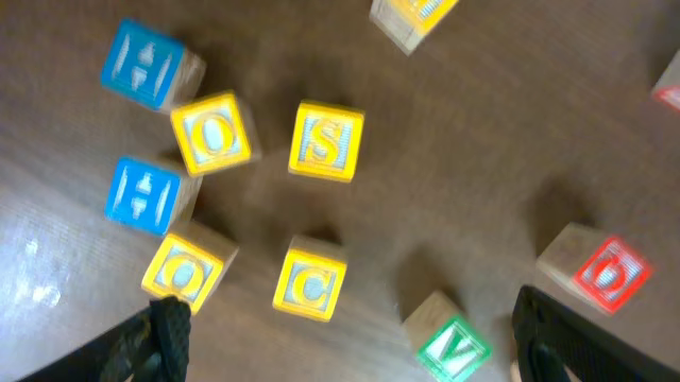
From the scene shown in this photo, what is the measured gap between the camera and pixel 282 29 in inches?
7.22

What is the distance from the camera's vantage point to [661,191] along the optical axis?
0.198 meters

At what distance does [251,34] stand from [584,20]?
0.181 metres

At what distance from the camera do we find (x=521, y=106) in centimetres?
19.0

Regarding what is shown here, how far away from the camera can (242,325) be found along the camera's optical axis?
201mm

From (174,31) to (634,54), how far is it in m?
0.251

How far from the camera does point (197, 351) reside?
202 mm

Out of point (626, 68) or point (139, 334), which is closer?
point (139, 334)

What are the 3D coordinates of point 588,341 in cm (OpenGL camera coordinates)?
(5.1, -3.1, -7.0)

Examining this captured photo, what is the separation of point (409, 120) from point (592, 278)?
4.80 inches

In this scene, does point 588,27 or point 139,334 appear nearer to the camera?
point 139,334

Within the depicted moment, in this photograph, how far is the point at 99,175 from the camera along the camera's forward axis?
19.0 centimetres

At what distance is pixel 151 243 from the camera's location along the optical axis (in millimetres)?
194

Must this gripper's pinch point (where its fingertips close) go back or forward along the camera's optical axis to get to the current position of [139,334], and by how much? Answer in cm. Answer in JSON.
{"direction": "back", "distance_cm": 1.7}

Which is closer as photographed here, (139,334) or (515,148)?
(139,334)

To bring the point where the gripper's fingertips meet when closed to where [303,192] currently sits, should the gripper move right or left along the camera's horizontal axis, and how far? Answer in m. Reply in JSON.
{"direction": "left", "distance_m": 0.020}

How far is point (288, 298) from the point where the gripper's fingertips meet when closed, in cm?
8.0

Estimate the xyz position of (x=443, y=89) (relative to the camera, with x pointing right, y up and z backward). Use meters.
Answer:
(0.056, 0.056, -0.189)

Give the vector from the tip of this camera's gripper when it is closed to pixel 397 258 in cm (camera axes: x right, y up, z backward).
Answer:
(3.4, -0.4, -10.3)

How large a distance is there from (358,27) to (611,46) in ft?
0.459

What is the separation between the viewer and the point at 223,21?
18.2 cm

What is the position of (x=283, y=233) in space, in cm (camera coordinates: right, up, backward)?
(-3.2, -2.4, -19.6)

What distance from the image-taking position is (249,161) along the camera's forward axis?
19.1cm

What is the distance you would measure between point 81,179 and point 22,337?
0.101 meters

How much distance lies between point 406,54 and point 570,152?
108 millimetres
